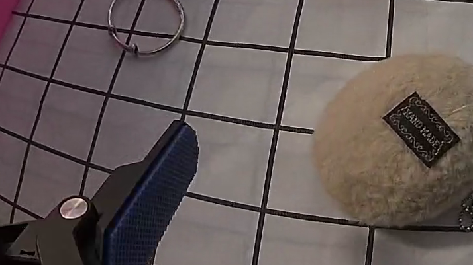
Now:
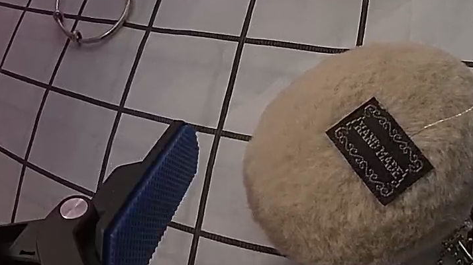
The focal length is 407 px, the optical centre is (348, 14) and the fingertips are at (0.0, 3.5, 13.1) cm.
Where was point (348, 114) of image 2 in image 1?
[398, 104]
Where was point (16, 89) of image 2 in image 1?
[71, 97]
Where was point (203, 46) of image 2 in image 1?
[256, 56]
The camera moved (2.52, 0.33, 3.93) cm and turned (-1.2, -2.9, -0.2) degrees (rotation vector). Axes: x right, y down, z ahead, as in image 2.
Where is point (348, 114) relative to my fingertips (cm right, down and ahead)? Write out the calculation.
Match in image 1: (398, 104)
Lens distortion: small
Corrected for the turn = (398, 104) rotated by (1.2, 2.9, 0.2) degrees = (418, 96)
Parallax in x = 418 - 348 = 70 px
Pixels from centre = 418 - 348 = 70 px
Depth = (focal length * move right - pixels from centre * move ahead) / parallax = (407 * 2.52 - 70 * 3.93) / 70 = (1025.64 - 275.1) / 70 = 750.54 / 70 = 10.7 cm
Right of the camera = (x - centre x) * depth / focal length = (348 - 348) * 10.7 / 407 = 0.0 cm
Down from the camera = (y - centre y) * depth / focal length = (114 - 14) * 10.7 / 407 = 2.6 cm
Offset = (right, down, depth) - fingertips = (0.0, 2.6, 10.7) - (0.0, 3.5, 13.1) = (0.0, -0.9, -2.4) cm
Between the fingers? maybe
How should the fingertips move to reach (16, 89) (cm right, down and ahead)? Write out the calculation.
Match in image 1: (71, 97)
Lens distortion: too large to triangulate
Depth ≈ 15.3 cm
Right of the camera ≈ -16.9 cm
Down from the camera ≈ 3.8 cm
Offset = (right, down, depth) - fingertips = (-16.9, 3.8, 15.3) - (0.0, 3.5, 13.1) = (-16.9, 0.3, 2.2) cm
Between the fingers? no
